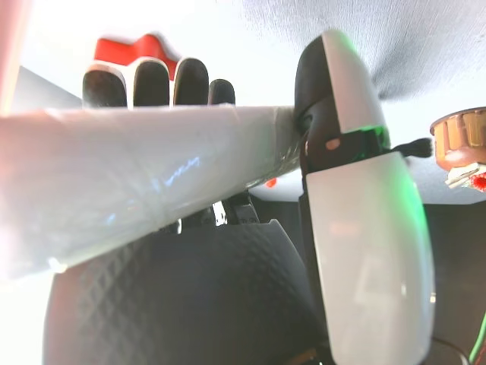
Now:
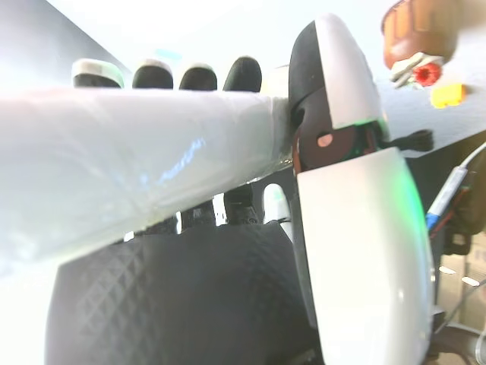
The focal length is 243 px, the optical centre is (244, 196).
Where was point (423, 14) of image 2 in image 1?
[475, 129]
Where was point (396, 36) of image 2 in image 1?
[450, 147]
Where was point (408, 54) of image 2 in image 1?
[464, 163]
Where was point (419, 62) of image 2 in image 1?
[476, 172]
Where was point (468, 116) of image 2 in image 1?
out of view
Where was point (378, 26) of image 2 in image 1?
[427, 129]
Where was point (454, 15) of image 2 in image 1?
out of view
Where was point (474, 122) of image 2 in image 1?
out of view
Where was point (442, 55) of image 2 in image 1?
out of view
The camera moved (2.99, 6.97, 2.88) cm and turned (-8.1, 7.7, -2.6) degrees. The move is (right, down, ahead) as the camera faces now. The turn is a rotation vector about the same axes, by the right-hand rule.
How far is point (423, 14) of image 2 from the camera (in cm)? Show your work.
Match in image 1: (475, 129)
Lens distortion: too large to triangulate
Depth by eye ≈ 18.6 cm
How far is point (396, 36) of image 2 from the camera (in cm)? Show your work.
Match in image 1: (450, 147)
Lens distortion: too large to triangulate
Depth by eye ≈ 20.1 cm
